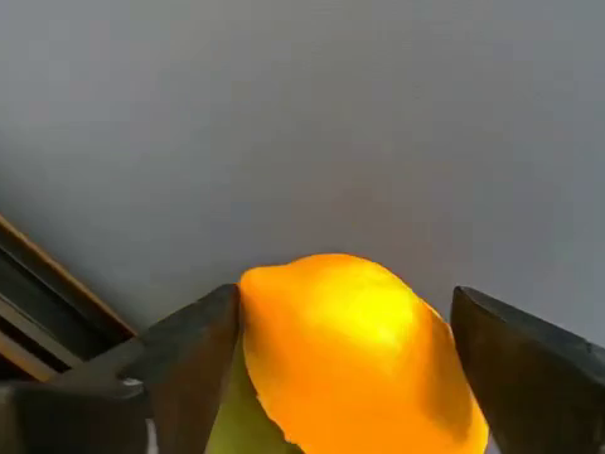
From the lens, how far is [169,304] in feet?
0.482

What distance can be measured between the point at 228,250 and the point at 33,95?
0.071 meters

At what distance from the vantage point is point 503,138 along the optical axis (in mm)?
108

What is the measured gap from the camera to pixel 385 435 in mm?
98

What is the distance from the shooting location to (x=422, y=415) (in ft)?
0.310

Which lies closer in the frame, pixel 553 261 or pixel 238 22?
pixel 238 22

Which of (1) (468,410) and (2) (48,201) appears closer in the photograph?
(1) (468,410)

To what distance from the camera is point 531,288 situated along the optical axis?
0.131m

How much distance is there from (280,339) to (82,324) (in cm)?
8.1

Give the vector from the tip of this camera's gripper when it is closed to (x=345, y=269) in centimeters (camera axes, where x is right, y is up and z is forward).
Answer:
(0.4, 0.9, 0.1)

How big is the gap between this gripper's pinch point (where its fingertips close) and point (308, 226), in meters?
0.027

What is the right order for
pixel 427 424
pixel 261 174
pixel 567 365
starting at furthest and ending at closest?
1. pixel 261 174
2. pixel 427 424
3. pixel 567 365

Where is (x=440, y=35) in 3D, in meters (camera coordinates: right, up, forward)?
(0.032, 0.045, 0.097)

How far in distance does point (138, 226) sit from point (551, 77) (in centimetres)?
12.3

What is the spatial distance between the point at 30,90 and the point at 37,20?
0.74 inches

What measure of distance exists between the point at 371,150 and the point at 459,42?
3.3 cm

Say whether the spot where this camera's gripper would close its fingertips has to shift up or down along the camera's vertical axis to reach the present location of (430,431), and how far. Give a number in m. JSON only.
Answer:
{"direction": "down", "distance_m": 0.027}

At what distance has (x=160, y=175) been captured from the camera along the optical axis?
121 millimetres

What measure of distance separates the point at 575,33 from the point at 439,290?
0.079m

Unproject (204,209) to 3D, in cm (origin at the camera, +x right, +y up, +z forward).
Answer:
(-3.0, 0.5, 12.6)

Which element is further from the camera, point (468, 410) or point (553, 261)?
point (553, 261)

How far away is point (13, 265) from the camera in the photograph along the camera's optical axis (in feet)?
0.422

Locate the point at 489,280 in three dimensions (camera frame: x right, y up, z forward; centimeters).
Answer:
(6.0, -1.7, 13.1)

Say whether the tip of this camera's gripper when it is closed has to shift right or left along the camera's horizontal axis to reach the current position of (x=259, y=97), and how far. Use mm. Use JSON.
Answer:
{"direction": "left", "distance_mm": 19}

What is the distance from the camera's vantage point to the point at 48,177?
0.407ft

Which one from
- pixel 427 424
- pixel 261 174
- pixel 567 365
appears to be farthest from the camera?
pixel 261 174

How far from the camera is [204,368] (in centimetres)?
9.0
